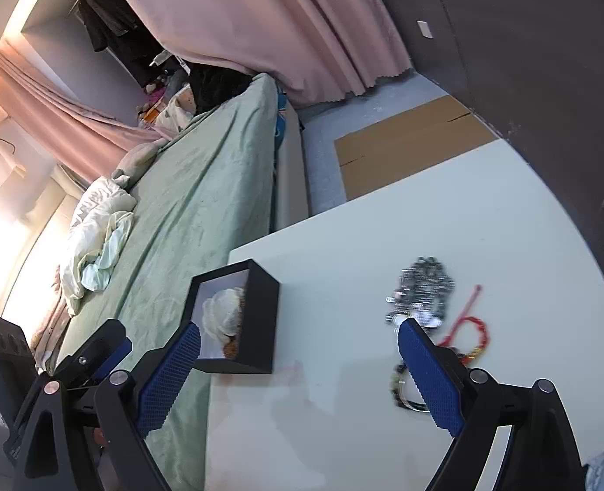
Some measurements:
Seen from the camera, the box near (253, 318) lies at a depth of 26.7 cm.
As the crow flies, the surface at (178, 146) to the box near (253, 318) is 136.5 cm.
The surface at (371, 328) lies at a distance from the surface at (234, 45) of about 156.0 cm.
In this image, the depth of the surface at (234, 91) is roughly 124.3 cm.
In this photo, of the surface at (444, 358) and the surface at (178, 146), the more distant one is the surface at (178, 146).
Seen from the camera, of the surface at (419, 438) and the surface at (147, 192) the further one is the surface at (147, 192).
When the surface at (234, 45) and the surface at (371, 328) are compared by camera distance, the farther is the surface at (234, 45).
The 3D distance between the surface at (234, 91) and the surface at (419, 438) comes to 153.3 cm.
